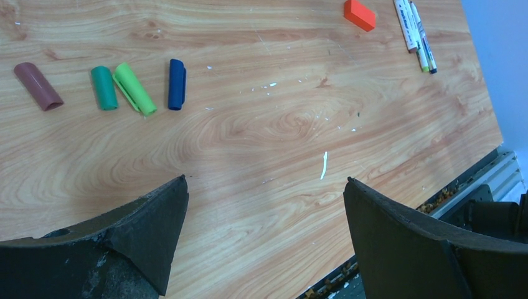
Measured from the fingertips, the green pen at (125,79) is 139 millimetres away.
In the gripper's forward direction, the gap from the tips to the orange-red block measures 296 millimetres.
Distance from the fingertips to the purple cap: 164 millimetres.
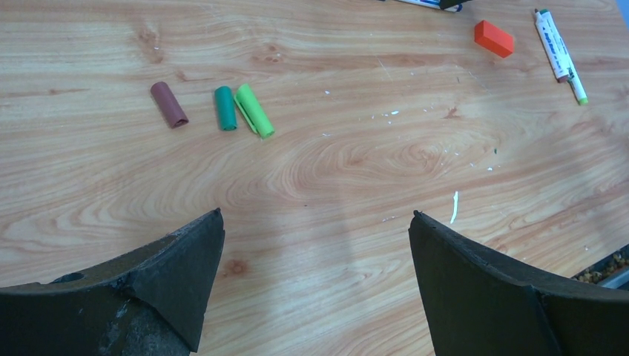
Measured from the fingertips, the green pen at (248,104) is 125 millimetres away.
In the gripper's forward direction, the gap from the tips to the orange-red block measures 288 millimetres.
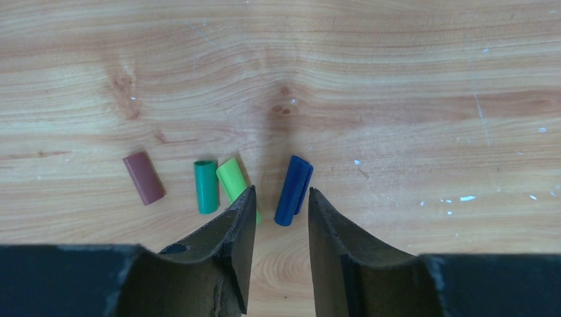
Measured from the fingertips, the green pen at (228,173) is 34 millimetres away.
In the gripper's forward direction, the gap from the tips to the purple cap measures 23 millimetres.
